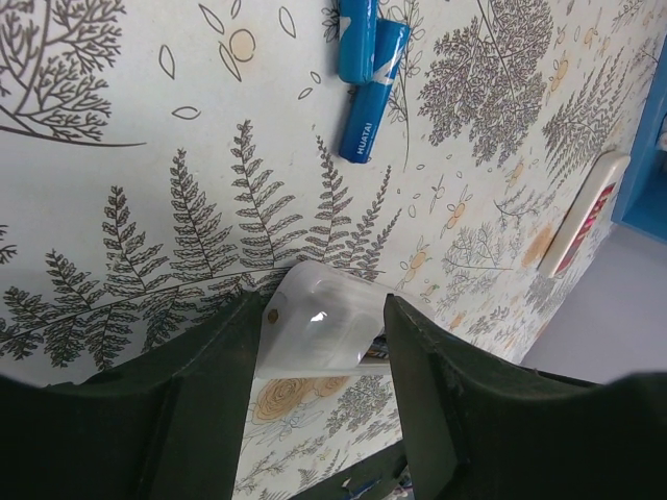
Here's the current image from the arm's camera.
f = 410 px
Depth estimate for the batteries at (365,73), please. In mm, please.
116
how far is the batteries at (365,73) from the surface at (201,361) in real life
In mm, please.
89
From the camera's point of view, is the surface at (366,298) more than 92 millimetres away? True or false?
True
